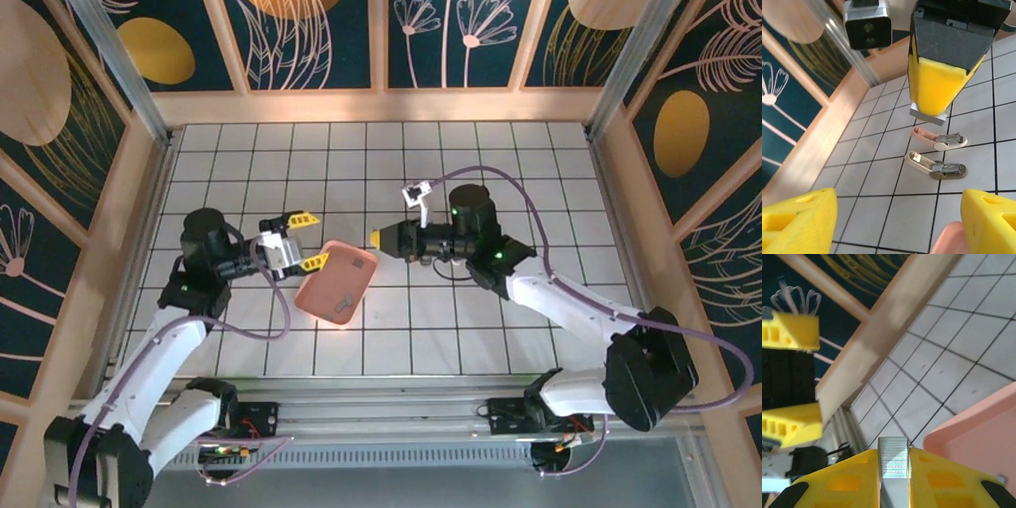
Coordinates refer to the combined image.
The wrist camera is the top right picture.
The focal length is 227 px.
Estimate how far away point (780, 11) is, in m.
0.703
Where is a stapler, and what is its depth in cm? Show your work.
Location: (939, 141)
Edges: (911, 135), (965, 145)
Span in pixels = sqrt((965 - 911)^2 + (145 - 135)^2) = 55 px
True span ≈ 10.9 cm
Distance from the camera = focal length * true span / span in pixels = 227 * 10.9 / 55 = 45.0 cm
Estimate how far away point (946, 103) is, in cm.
15.8
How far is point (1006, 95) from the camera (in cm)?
48.6
